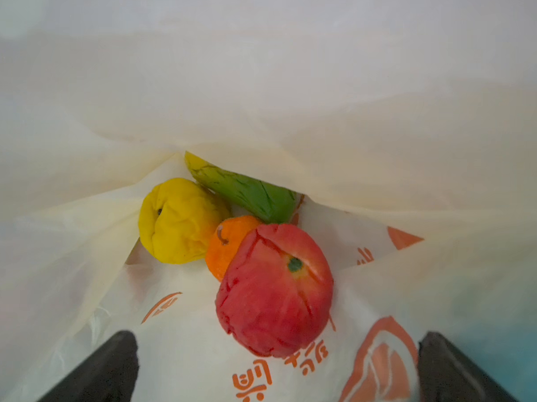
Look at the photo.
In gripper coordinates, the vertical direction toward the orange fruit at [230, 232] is down.
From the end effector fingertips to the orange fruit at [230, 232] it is 133 millimetres.
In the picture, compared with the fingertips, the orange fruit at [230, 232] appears higher.
